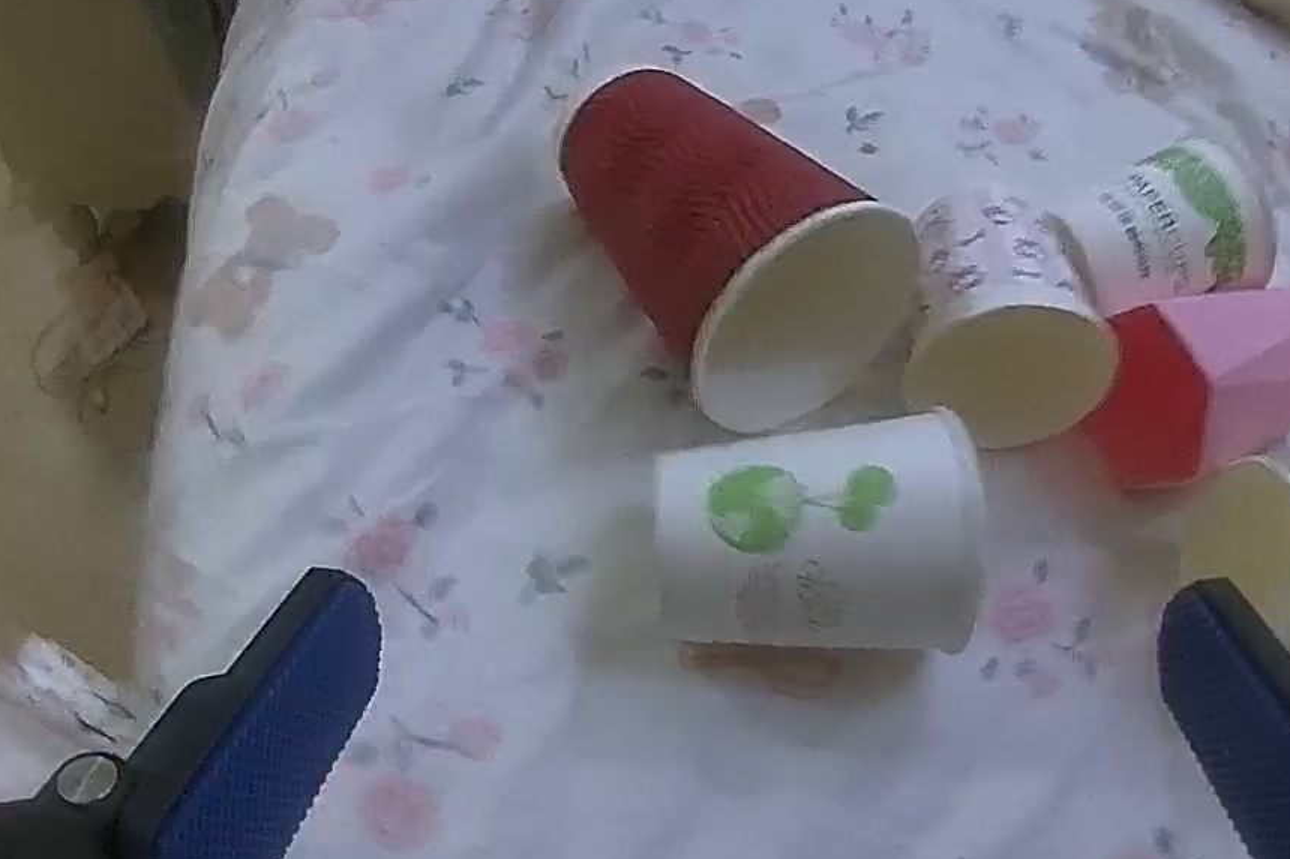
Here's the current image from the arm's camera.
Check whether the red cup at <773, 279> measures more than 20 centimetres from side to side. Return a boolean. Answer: False
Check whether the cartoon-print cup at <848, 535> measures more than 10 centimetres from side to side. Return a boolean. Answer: False
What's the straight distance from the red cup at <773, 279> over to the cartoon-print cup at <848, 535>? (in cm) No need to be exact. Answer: 8 centimetres.
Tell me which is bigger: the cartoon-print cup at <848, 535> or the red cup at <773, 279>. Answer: The red cup.
